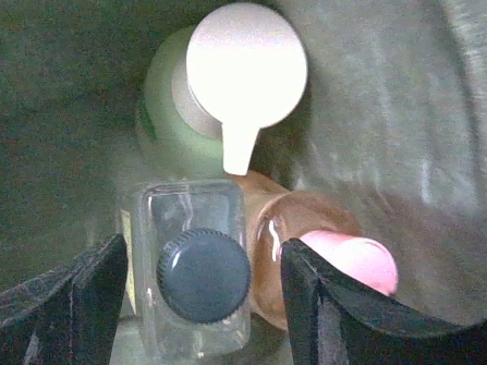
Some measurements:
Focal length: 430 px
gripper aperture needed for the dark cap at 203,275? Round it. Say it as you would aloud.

four centimetres

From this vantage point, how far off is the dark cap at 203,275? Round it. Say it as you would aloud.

sixteen centimetres

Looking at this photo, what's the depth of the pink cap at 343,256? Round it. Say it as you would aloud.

fifteen centimetres

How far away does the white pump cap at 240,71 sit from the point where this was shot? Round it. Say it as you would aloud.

sixteen centimetres

